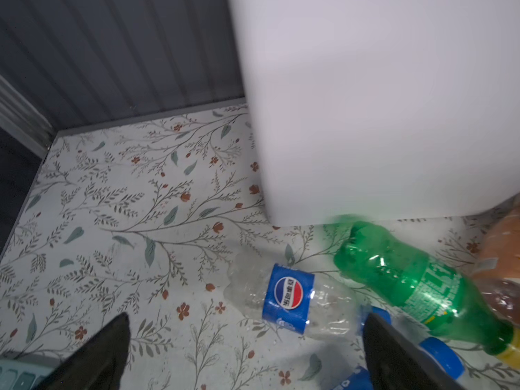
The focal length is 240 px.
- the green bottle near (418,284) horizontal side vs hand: right
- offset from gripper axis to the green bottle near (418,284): 6.1 inches to the right; 2.8 inches down
